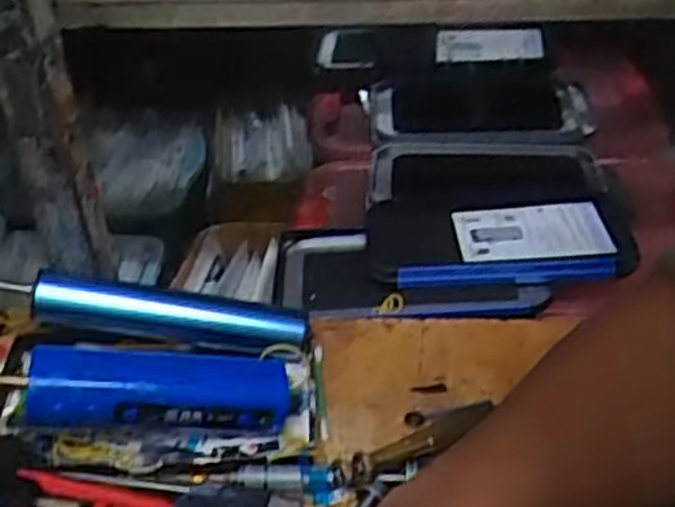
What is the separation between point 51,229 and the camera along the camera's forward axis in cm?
46.1

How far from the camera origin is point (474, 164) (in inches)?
25.96

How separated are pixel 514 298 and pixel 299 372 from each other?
14.6 cm

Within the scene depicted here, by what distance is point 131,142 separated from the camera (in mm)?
875

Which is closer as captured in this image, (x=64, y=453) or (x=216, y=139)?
(x=64, y=453)

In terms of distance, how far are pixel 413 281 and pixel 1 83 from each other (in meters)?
0.272

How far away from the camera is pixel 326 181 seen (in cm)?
69.5

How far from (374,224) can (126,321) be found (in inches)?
7.88

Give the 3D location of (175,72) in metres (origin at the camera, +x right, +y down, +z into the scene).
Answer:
(-0.152, -0.170, 0.796)

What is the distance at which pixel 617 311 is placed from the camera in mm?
440

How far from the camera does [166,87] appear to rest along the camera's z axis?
2.747 feet

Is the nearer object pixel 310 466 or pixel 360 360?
pixel 310 466

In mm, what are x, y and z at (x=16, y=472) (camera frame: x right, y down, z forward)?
(-161, 110, 421)

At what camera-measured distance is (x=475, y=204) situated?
610 millimetres

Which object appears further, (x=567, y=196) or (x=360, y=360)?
(x=567, y=196)

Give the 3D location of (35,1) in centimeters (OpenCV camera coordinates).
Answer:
(-13.9, -11.5, 38.6)

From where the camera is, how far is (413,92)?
717 mm

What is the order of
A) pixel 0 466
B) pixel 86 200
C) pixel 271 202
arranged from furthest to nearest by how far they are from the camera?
pixel 271 202, pixel 86 200, pixel 0 466

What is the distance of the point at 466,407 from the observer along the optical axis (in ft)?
1.523

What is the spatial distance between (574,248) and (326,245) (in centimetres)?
16.5

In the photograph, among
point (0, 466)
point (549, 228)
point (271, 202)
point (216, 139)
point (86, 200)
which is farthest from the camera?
point (216, 139)

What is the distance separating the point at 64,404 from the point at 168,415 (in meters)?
0.051

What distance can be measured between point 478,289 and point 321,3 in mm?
221
